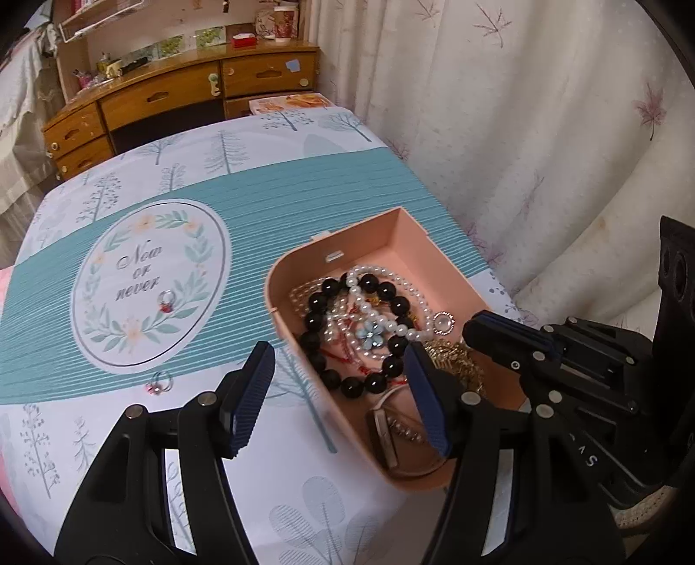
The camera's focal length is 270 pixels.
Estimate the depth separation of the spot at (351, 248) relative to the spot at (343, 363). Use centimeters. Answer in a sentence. Relative to the spot at (343, 363), the spot at (351, 248) is further back by 3.4 centimeters.
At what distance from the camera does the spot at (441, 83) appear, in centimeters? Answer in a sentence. The estimated depth of the spot at (441, 83) from the camera is 30.2 centimeters.
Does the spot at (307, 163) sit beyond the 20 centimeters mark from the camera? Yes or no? yes
